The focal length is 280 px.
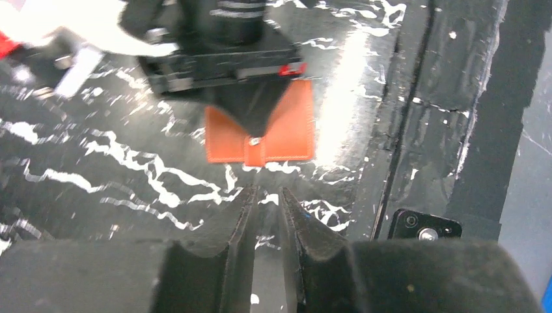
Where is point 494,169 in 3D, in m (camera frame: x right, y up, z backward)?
(0.234, -0.011, -0.291)

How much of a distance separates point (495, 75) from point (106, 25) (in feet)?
1.153

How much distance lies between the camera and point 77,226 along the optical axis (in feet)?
0.939

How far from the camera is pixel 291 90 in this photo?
275 millimetres

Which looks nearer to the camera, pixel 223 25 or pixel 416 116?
pixel 223 25

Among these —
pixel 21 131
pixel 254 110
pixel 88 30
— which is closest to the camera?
pixel 88 30

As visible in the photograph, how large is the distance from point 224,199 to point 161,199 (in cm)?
6.5

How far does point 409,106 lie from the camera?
0.973 ft

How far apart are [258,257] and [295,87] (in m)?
0.176

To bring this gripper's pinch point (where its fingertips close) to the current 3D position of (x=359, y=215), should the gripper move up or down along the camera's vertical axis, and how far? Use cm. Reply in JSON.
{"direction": "down", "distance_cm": 4.1}

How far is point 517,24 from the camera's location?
28.9 centimetres

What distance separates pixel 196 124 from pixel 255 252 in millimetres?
144

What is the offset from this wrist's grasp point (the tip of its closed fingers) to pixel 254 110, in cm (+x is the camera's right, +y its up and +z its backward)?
(-1.1, 5.8, -8.4)

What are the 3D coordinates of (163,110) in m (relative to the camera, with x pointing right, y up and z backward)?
(-0.110, 0.049, -0.286)

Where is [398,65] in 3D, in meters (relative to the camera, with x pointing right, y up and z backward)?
(0.136, 0.099, -0.297)

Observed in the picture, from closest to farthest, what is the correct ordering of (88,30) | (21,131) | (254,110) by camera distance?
(88,30) < (254,110) < (21,131)

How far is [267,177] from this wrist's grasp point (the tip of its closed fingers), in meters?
0.139

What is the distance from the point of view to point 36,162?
0.284 m

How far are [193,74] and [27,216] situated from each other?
27.0 cm

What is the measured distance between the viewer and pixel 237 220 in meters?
0.096

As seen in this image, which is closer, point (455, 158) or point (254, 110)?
point (254, 110)

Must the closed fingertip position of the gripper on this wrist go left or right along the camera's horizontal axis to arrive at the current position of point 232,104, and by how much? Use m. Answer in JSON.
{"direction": "left", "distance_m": 0.027}

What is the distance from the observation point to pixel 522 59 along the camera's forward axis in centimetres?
29.0

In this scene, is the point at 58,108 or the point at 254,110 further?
the point at 58,108

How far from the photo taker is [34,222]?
0.285 metres

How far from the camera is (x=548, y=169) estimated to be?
29.2 cm
